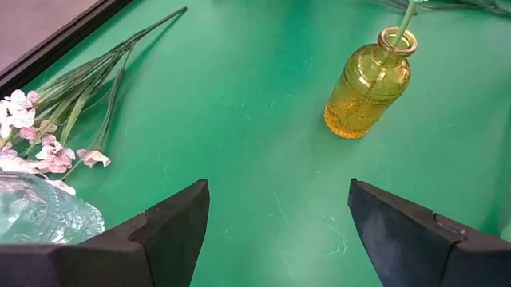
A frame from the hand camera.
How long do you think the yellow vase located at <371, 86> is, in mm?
128 millimeters
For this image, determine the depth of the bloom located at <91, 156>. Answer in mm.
273 millimeters
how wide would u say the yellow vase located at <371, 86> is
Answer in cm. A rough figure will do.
6 centimeters
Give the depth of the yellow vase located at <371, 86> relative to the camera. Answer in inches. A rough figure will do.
10 inches
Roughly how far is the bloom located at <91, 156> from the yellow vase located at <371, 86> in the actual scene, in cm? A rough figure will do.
30 centimeters
